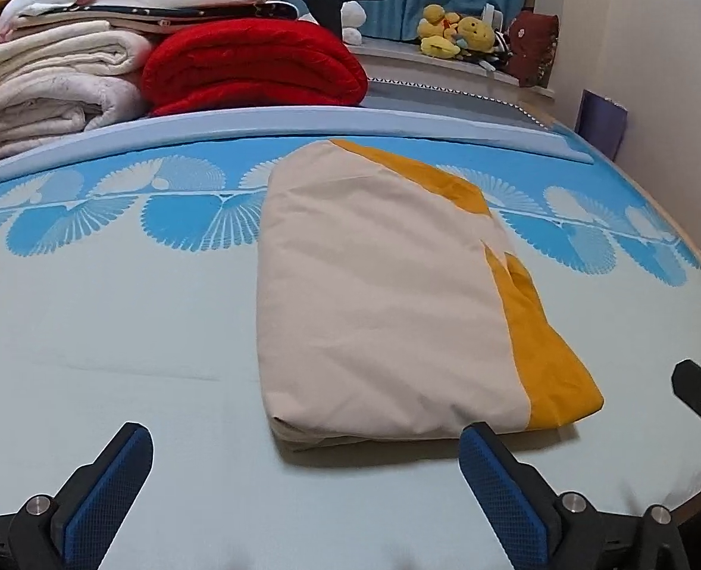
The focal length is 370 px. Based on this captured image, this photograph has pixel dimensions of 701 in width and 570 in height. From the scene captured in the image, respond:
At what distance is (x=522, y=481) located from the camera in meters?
0.083

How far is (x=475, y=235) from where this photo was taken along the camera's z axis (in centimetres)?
38.7

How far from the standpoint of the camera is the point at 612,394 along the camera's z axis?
337 mm

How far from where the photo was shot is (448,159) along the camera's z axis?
0.737 metres

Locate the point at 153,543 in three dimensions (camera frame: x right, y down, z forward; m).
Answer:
(-0.138, 0.186, 0.186)

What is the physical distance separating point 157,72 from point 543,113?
4.536ft

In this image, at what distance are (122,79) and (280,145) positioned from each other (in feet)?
1.595

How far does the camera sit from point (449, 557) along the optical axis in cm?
21.1

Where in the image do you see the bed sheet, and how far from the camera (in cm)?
[69, 343], 29.8 cm

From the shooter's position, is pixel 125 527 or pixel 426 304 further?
pixel 426 304

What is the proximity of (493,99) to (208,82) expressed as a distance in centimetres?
115.8

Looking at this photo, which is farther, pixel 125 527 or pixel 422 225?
pixel 422 225

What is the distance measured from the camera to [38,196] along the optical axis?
51.7 cm

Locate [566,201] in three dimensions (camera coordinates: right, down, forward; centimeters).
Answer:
(48.3, -19.2, 69.9)

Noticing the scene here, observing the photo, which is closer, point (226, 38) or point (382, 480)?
point (382, 480)

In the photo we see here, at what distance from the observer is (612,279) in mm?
508

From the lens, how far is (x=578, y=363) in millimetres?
288

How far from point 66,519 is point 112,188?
25.39 inches
